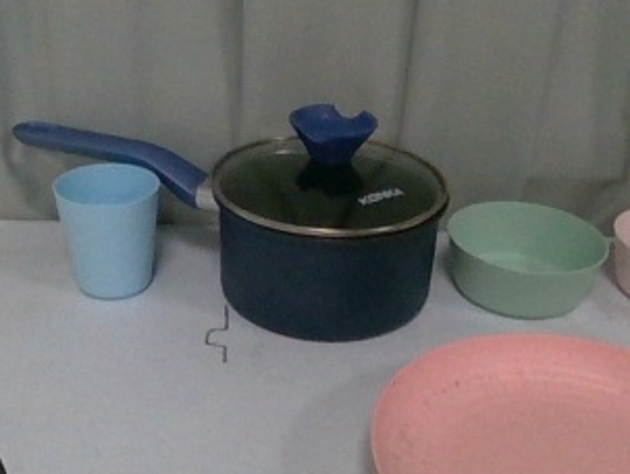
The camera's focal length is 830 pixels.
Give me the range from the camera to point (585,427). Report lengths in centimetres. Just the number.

49.9

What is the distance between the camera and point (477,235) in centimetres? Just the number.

68.5

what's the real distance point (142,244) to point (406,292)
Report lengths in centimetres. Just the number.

19.3

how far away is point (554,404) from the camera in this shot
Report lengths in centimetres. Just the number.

51.5

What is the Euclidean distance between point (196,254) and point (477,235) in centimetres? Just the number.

22.9

